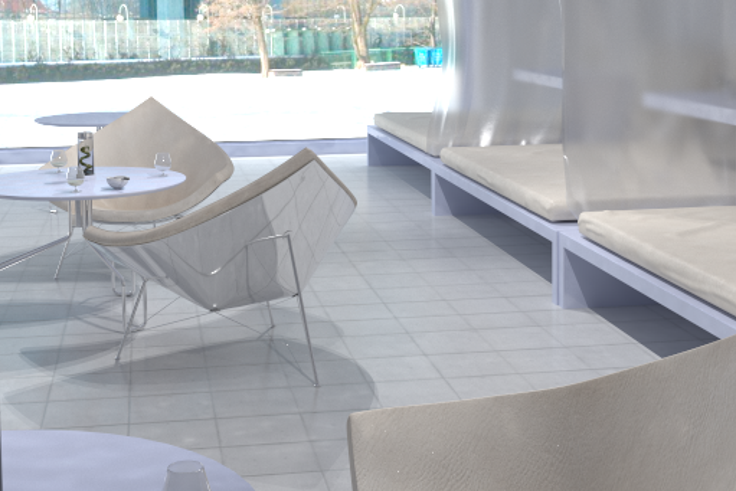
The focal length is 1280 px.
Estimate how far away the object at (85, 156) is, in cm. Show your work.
Edge pixels: (86, 131), (86, 177)
Real span: about 17.9 cm
Span in pixels = 177 - 131 = 46 px
Depth = focal length * real span / span in pixels = 1280 * 17.9 / 46 = 498.1 cm
